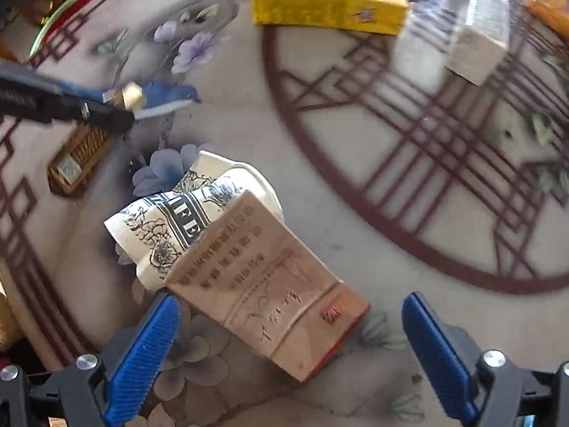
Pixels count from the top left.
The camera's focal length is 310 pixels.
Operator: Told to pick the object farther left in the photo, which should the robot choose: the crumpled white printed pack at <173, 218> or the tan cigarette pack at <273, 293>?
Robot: the crumpled white printed pack
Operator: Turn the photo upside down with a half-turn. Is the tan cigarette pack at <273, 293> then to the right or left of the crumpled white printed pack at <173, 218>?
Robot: left
